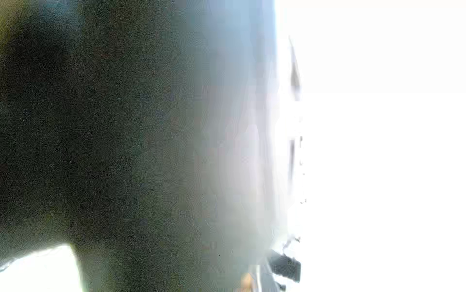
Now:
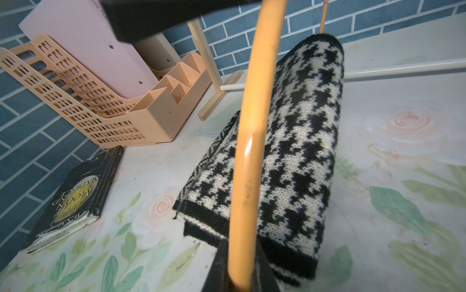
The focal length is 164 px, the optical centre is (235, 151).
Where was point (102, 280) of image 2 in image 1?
out of view
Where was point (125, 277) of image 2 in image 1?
out of view
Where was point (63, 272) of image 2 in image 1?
out of view
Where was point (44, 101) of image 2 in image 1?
out of view
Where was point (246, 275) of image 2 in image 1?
moved
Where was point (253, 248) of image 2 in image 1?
moved
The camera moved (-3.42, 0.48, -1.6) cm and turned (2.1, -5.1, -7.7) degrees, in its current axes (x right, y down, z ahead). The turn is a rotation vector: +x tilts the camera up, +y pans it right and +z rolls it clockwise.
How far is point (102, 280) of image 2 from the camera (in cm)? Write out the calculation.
Same point in image 1: out of view, so can't triangulate
Depth by eye ≈ 23.0 cm
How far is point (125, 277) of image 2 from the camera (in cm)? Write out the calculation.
Same point in image 1: out of view, so can't triangulate
Depth by eye ≈ 22.0 cm
